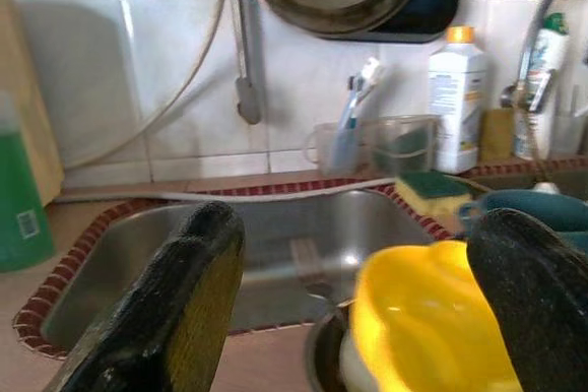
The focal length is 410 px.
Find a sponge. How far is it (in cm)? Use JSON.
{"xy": [432, 194], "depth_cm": 53.4}
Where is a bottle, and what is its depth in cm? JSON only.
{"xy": [457, 67], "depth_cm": 62.2}
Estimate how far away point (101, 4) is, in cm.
57.3
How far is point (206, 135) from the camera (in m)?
0.661
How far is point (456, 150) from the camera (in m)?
0.660
